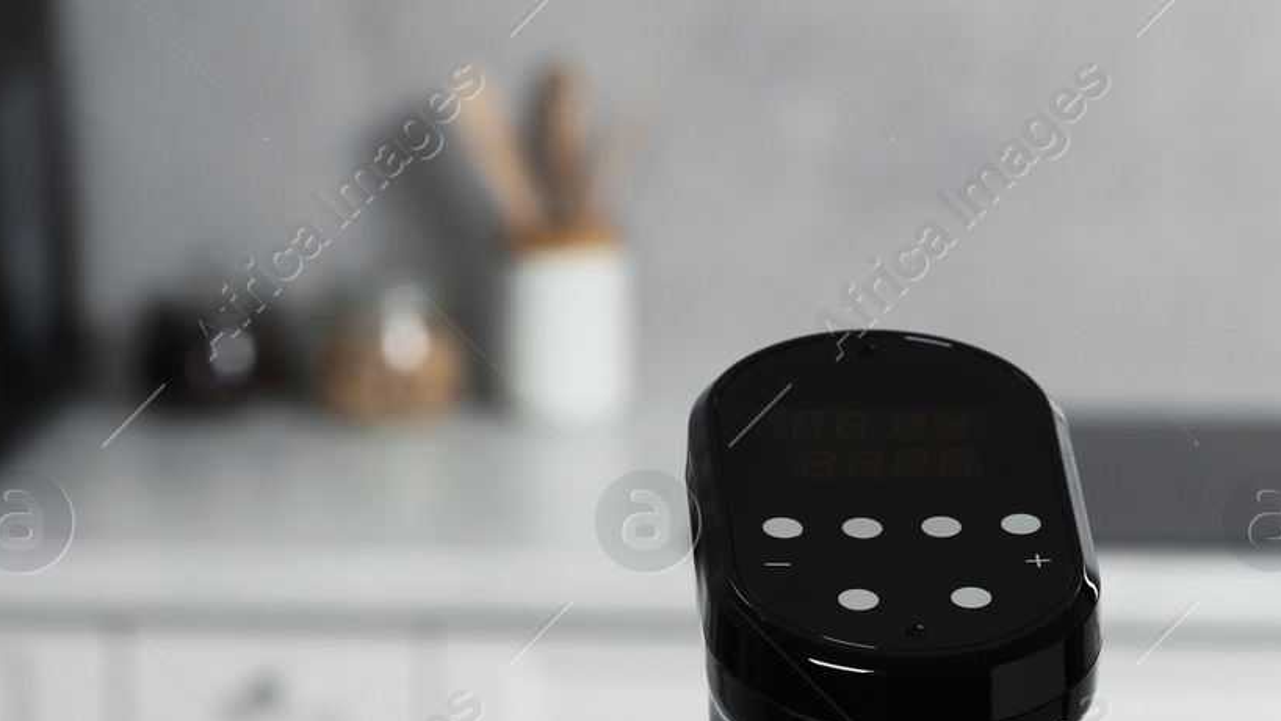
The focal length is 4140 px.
distance from camera to the utensil holder: 8.6 feet
viewer distance to the surface at 520,601: 7.4 feet
the surface at 1122,50 z-depth: 8.9 feet
the surface at 1020,619 range from camera: 4.2 feet
